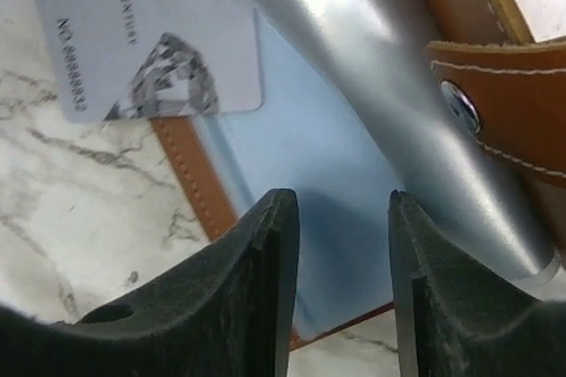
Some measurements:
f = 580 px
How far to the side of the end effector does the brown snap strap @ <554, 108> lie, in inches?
1.5 inches right
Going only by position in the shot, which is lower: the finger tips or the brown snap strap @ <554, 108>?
the finger tips
